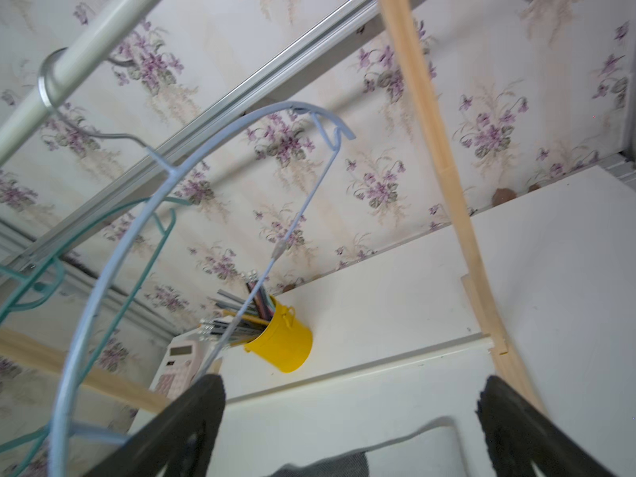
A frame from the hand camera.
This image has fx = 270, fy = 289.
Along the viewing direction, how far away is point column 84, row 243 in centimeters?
From the look of it, point column 84, row 243 is 71 cm from the camera.
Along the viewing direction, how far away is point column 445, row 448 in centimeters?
From the look of it, point column 445, row 448 is 31 cm from the camera.
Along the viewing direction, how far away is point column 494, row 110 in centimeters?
From the look of it, point column 494, row 110 is 43 cm from the camera.
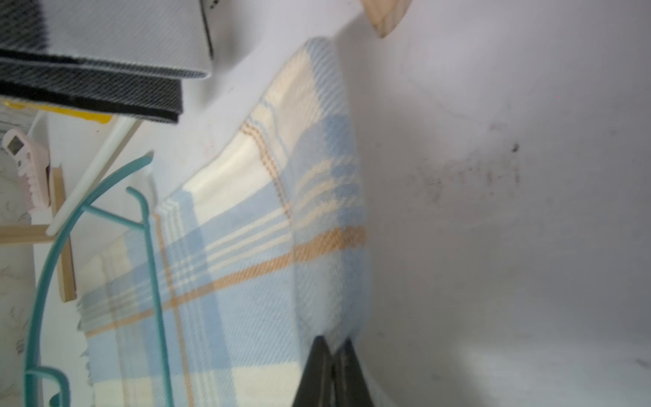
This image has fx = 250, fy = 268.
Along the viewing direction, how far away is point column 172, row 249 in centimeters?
From the look of it, point column 172, row 249 is 21 cm from the camera.
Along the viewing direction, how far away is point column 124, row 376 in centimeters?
From the look of it, point column 124, row 376 is 27 cm from the camera.
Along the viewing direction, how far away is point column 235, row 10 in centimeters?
From the look of it, point column 235, row 10 is 20 cm from the camera.
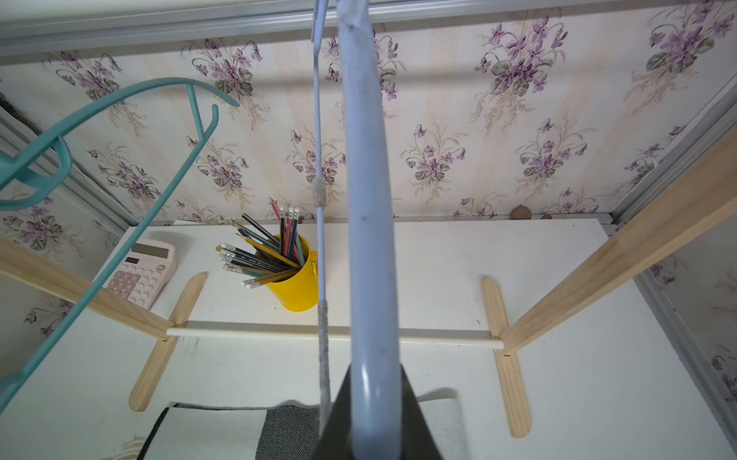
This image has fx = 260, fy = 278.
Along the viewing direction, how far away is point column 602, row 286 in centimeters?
From the look of it, point column 602, row 286 is 22 cm from the camera.
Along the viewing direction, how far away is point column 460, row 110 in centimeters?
From the look of it, point column 460, row 110 is 44 cm from the camera.
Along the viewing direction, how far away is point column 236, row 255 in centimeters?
From the look of it, point column 236, row 255 is 39 cm from the camera.
